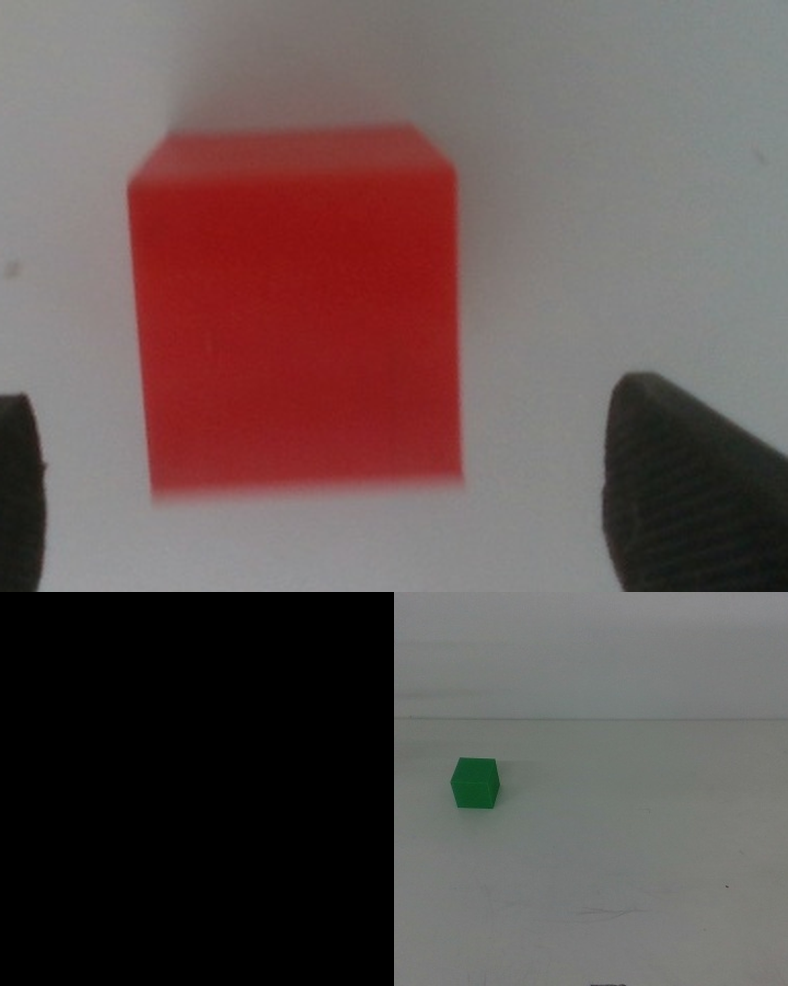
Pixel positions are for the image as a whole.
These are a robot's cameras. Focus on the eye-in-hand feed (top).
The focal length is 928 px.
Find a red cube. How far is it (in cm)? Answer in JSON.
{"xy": [296, 309], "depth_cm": 14.0}
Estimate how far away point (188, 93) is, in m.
0.187
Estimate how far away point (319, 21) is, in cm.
18.5
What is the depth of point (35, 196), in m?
0.190
